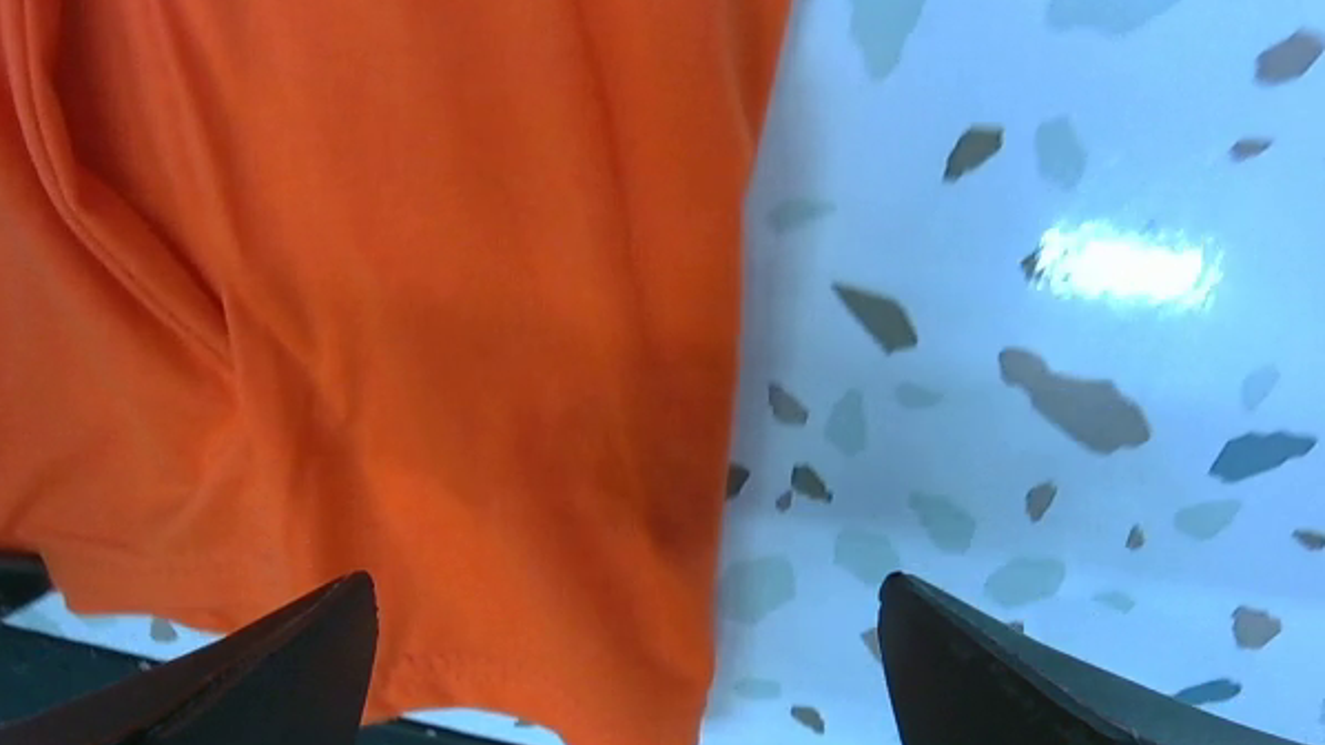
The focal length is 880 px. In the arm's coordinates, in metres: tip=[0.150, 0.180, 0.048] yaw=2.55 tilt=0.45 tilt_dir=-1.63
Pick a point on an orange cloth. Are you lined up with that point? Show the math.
Orange cloth: at (322, 256)
Where the gripper would land: (671, 492)
Gap right in the picture: about -0.072 m
Gap up in the picture: about 0.046 m
Picture right, in the arm's axes = (cos(yaw), sin(yaw)) = (cos(2.55), sin(2.55)) = (-0.830, 0.558)
Picture up, in the arm's axes = (-sin(yaw), cos(yaw)) = (-0.558, -0.830)
Move = gap right * picture right + gap up * picture up = -0.072 * (-0.830, 0.558) + 0.046 * (-0.558, -0.830) = (0.034, -0.078) m
Target = tip + move = (0.150, 0.180) + (0.034, -0.078) = (0.184, 0.102) m
Length of the move = sqrt(0.034^2 + (-0.078)^2) = 0.085 m
Lined up (within 0.02 m)? 0.085 >= 0.02, so no
